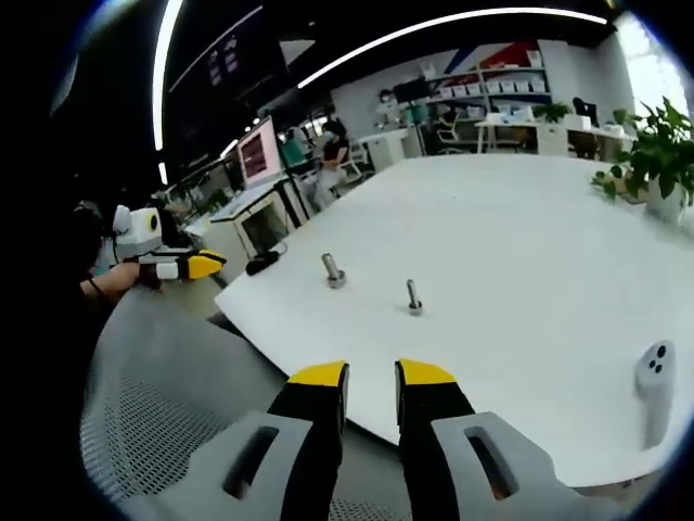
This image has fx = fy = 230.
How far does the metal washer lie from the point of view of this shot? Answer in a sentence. I can't answer that: there isn't a metal washer in the photo.
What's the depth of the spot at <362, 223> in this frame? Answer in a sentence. The camera sees the spot at <362, 223> at a depth of 656 mm.
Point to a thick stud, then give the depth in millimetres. <332, 269>, 420 mm
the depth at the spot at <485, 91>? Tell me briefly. The spot at <485, 91> sits 3532 mm from the camera.
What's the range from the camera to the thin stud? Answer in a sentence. By my estimate, the thin stud is 310 mm from the camera.
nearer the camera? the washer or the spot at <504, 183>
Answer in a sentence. I can't answer that: there isn't a washer in the photo.
